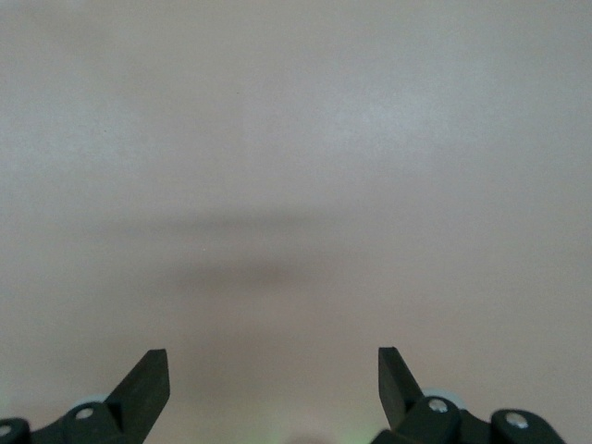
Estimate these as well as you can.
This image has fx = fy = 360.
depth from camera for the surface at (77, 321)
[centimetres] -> Approximately 68.6 cm.
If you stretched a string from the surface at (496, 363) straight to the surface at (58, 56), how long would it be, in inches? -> Approximately 36.6 in.
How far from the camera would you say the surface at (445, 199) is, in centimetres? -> Approximately 58.9 cm.
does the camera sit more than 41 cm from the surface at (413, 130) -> Yes.
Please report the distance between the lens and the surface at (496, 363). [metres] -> Approximately 0.625 m.
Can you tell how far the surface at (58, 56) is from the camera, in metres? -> Approximately 0.608 m.
